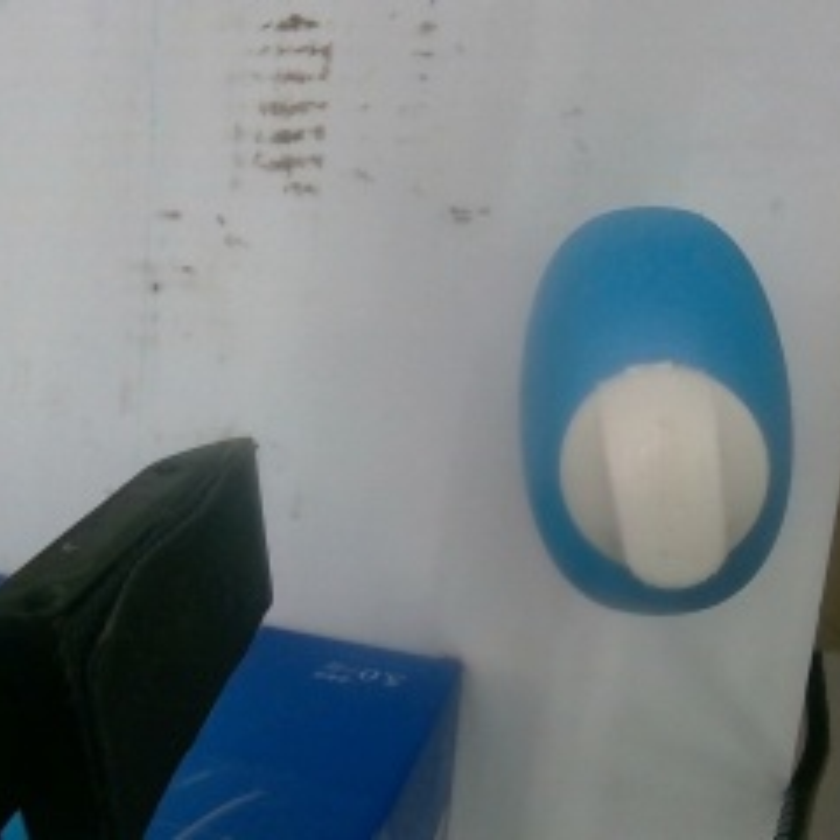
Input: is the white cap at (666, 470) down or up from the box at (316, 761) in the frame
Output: Up.
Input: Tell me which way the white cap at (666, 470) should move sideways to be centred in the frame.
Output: Left.
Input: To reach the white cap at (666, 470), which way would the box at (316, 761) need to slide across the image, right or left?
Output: Right.
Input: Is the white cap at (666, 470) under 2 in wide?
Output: Yes.
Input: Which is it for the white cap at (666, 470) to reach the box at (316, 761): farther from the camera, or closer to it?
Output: Farther.
